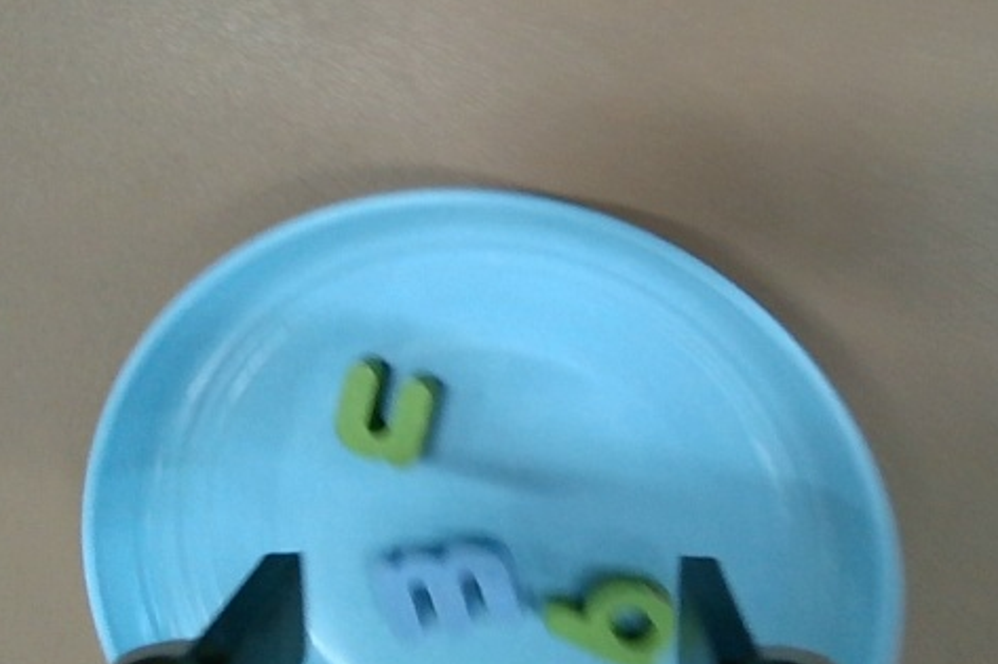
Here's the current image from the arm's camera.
In the pointing direction, the distance still to close between the jaws and the green u-shaped letter is 1.7 inches.
The lateral correction needed for the green u-shaped letter is to the left.
In this camera frame, the fingers aim at the green u-shaped letter once they move up.
